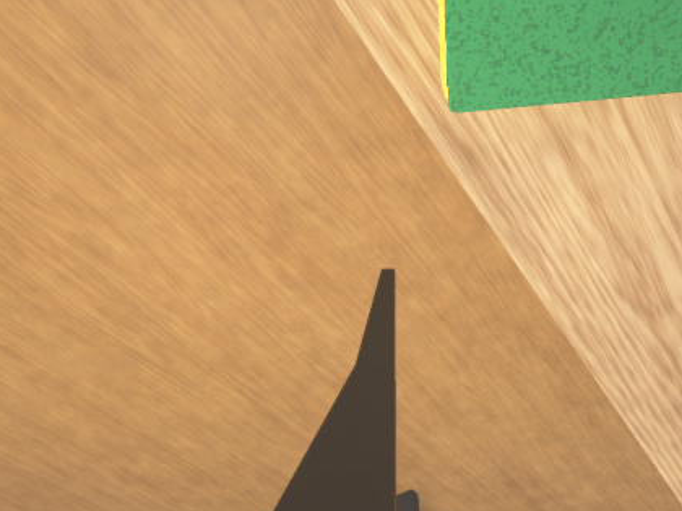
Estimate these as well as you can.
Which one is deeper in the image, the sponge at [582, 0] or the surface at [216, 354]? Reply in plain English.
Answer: Comparing how far the surface at [216, 354] and the sponge at [582, 0] are from the camera, the farther is the surface at [216, 354].
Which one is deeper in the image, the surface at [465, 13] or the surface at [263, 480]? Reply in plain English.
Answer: Comparing how far the surface at [263, 480] and the surface at [465, 13] are from the camera, the farther is the surface at [263, 480].
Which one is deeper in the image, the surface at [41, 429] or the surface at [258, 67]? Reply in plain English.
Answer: Comparing how far the surface at [258, 67] and the surface at [41, 429] are from the camera, the farther is the surface at [41, 429].
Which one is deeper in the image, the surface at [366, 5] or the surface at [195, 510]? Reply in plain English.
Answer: Comparing how far the surface at [195, 510] and the surface at [366, 5] are from the camera, the farther is the surface at [195, 510].
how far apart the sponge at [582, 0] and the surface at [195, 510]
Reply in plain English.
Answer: The segment joining the sponge at [582, 0] and the surface at [195, 510] has a length of 188.0 centimetres.
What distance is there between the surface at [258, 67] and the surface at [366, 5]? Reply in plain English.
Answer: The estimated distance from the surface at [366, 5] to the surface at [258, 67] is 73.4 centimetres.
